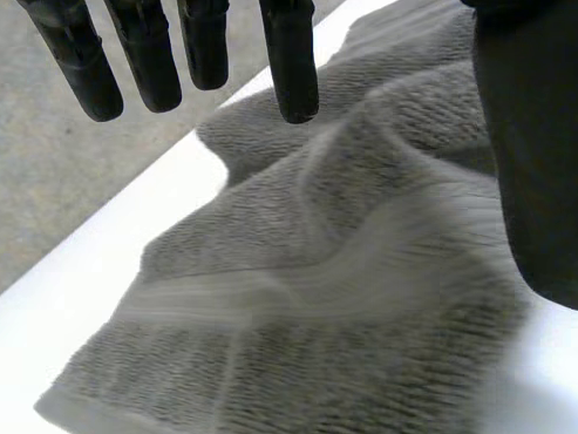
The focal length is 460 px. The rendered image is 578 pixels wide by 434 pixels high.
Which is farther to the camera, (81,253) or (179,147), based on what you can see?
(179,147)

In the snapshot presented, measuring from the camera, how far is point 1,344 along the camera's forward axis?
1.465ft

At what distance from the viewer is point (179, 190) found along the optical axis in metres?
0.50

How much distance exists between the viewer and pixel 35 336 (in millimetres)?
415

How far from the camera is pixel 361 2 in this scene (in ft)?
2.19

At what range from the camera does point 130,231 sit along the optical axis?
0.49m

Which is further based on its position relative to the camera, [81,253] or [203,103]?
[203,103]

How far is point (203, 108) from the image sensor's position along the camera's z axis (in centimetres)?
66.7

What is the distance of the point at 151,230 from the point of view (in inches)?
18.08

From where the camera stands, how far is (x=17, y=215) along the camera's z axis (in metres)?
0.57

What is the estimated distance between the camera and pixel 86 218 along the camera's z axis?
61.0 centimetres

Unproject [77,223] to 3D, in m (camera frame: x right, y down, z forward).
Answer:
(-0.279, 0.009, 0.607)

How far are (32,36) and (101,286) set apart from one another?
331mm

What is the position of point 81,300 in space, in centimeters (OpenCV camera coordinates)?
(-19.1, 7.7, 42.1)

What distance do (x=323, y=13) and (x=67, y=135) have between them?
429 millimetres

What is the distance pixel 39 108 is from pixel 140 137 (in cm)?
12.5

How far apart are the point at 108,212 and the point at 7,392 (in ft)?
0.87

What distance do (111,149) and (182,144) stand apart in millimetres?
92

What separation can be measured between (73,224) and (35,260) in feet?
0.21

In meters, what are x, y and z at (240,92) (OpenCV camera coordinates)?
(-0.070, -0.182, 0.671)
